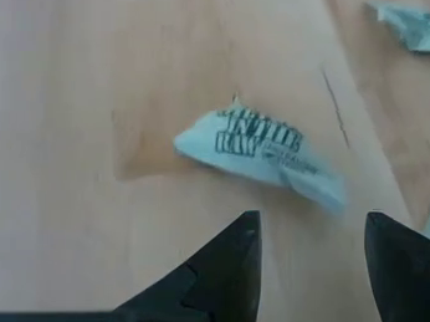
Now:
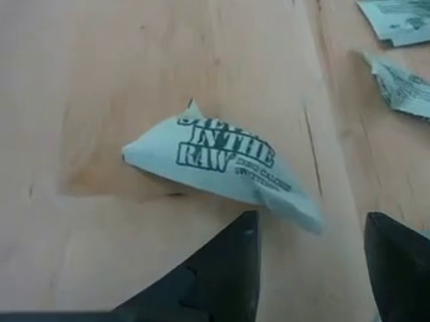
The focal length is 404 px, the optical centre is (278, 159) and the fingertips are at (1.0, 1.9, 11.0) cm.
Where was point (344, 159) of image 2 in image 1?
[366, 107]
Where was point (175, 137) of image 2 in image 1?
[214, 127]
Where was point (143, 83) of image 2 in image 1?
[173, 79]
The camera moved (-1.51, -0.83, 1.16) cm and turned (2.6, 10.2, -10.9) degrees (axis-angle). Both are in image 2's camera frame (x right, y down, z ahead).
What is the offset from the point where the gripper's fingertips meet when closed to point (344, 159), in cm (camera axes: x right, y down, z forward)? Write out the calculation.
In image 1: (366, 107)
Lens distortion: small
Without the rotation = (366, 107) rotated by (-2.6, -10.2, 10.9) degrees = (299, 137)
Shift in x = 299 - 344 = -45 px
Pixels from centre = 299 - 278 = 21 px
Depth = (focal length * move right - pixels from centre * move ahead) / shift = (404 * (-1.51) - 21 * 1.16) / (-45) = (-610.04 - 24.36) / (-45) = -634.4 / (-45) = 14.1 cm
Right of the camera = (x - centre x) * depth / focal length = (344 - 278) * 14.1 / 404 = 2.3 cm
Down from the camera = (y - centre y) * depth / focal length = (159 - 159) * 14.1 / 404 = 0.0 cm
Offset = (right, down, depth) - fingertips = (2.3, 0.0, 14.1) - (1.0, 1.9, 11.0) = (1.3, -1.9, 3.1) cm
Between the fingers? no
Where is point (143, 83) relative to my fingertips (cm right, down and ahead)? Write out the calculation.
In image 1: (173, 79)
Lens distortion: small
Without the rotation = (173, 79) rotated by (-2.6, -10.2, 10.9) degrees = (110, 67)
Shift in x = 110 - 143 = -33 px
Pixels from centre = 110 - 278 = -168 px
Depth = (focal length * move right - pixels from centre * move ahead) / shift = (404 * (-1.51) - (-168) * 1.16) / (-33) = (-610.04 - (-194.88)) / (-33) = -415.16 / (-33) = 12.6 cm
Right of the camera = (x - centre x) * depth / focal length = (143 - 278) * 12.6 / 404 = -4.2 cm
Down from the camera = (y - centre y) * depth / focal length = (83 - 159) * 12.6 / 404 = -2.4 cm
Offset = (right, down, depth) - fingertips = (-4.2, -2.4, 12.6) - (1.0, 1.9, 11.0) = (-5.2, -4.3, 1.6) cm
Between the fingers? no
